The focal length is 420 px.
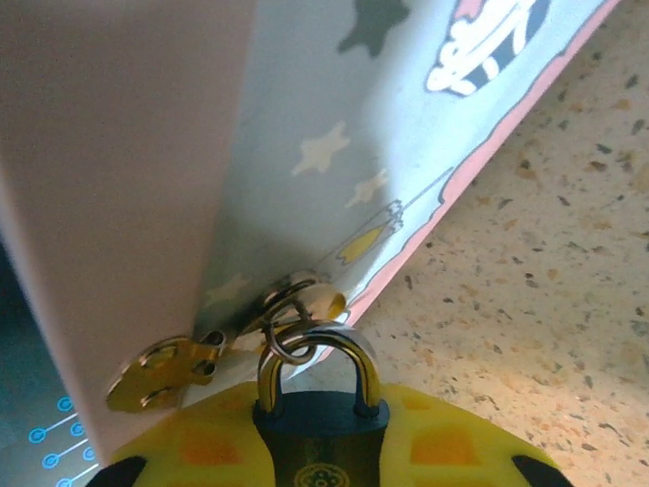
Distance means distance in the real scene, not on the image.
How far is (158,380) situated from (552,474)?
0.233 feet

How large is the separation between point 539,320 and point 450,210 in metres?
0.032

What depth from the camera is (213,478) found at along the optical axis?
5.9 cm

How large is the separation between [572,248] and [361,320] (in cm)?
7.4

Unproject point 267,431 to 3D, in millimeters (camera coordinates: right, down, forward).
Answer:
(-10, 32, 72)

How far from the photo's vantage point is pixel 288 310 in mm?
90

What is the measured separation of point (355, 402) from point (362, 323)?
0.062 meters

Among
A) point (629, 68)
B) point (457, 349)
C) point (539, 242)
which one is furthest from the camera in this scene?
point (457, 349)

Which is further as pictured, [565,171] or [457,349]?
[457,349]

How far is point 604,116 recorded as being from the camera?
71 millimetres

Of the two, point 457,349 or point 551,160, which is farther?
point 457,349

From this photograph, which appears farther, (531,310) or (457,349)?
(457,349)

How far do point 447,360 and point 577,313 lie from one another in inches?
1.63

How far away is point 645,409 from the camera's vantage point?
84mm

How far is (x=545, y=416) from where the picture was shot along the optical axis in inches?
4.02

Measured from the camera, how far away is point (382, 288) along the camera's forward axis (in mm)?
126

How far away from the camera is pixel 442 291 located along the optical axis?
0.112 meters

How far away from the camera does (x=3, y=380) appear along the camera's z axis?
499 mm

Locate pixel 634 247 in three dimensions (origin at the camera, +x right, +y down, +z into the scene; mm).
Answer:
(55, 1, 75)

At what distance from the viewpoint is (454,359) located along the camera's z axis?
0.118m

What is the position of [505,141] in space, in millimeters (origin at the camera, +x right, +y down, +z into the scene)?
(36, -20, 85)

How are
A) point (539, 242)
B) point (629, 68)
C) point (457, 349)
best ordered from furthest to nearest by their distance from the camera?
point (457, 349) > point (539, 242) > point (629, 68)
